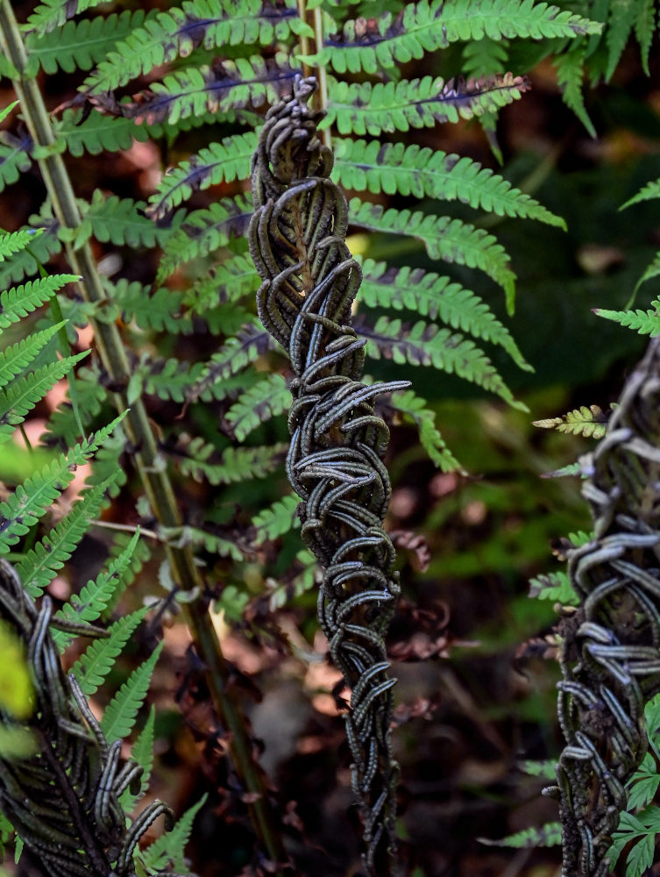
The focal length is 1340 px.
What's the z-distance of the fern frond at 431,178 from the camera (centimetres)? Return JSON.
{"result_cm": 64.3}
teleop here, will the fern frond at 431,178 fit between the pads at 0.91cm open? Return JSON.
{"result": false}
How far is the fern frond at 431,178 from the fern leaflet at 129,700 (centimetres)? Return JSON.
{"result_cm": 28.1}
